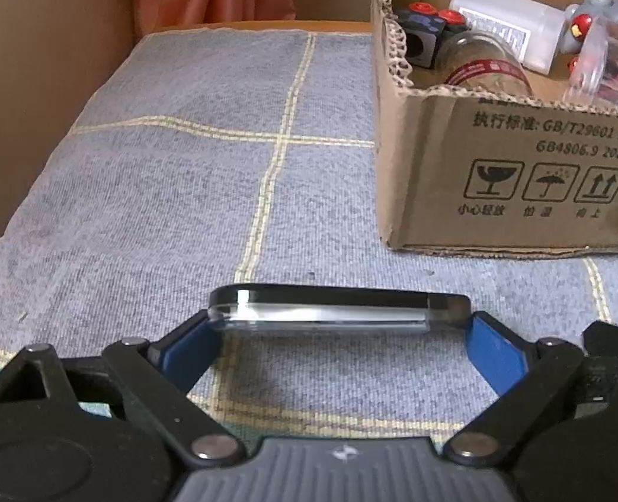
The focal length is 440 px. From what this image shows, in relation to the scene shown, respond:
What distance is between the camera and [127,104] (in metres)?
0.252

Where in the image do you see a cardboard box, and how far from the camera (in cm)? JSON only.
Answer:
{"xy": [557, 182], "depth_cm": 14.4}

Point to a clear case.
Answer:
(338, 309)

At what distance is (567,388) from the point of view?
0.249ft

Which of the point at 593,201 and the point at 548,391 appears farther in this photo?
the point at 593,201

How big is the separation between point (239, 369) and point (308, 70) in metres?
0.210

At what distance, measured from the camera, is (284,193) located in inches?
8.00

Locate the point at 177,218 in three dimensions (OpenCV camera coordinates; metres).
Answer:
(-0.059, -0.014, 0.192)

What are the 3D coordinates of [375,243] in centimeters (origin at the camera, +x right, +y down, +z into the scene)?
(2.8, -0.3, 18.4)

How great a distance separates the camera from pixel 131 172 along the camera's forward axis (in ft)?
0.687

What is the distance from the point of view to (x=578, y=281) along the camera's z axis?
0.167m

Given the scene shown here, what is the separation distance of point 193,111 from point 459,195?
0.165 metres

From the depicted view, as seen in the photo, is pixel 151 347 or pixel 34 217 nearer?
pixel 151 347

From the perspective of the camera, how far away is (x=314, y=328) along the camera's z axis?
123 mm

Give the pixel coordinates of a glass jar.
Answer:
(486, 67)

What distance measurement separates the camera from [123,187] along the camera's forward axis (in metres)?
0.202

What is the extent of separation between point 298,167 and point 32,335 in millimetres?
146

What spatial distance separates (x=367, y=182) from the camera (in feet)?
0.685

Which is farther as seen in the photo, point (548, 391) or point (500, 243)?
point (500, 243)

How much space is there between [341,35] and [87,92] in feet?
1.284

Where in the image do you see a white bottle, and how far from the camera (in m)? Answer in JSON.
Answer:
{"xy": [510, 22], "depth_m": 0.249}
